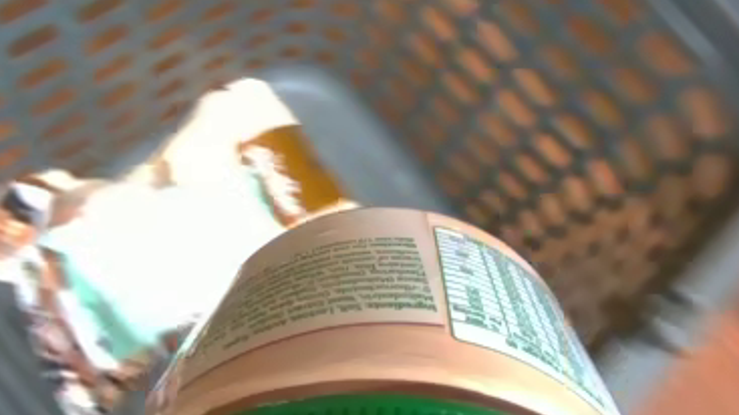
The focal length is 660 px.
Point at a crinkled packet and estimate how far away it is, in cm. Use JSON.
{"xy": [129, 242], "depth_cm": 37.0}
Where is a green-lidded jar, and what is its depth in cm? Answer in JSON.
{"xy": [391, 313], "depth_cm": 8.5}
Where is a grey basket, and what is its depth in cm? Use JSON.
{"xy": [572, 61], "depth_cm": 35.3}
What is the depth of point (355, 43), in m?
0.46
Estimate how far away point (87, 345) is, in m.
0.38
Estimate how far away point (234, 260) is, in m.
0.39
